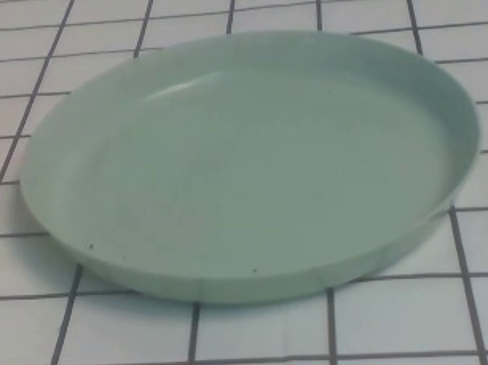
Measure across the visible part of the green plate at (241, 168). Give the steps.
Actual span ≈ 18.7 cm
Edge pixels: (23, 167), (471, 167)
Span in the image = 471 − 23 = 448 px
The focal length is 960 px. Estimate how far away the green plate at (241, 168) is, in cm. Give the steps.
Distance = focal length × actual span ÷ span in the image = 960 × 18.7 ÷ 448 = 40.1 cm
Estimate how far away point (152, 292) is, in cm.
35.5
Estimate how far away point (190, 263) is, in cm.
37.3
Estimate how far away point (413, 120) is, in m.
0.435
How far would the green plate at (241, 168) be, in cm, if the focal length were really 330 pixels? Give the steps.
Distance = focal length × actual span ÷ span in the image = 330 × 18.7 ÷ 448 = 13.8 cm
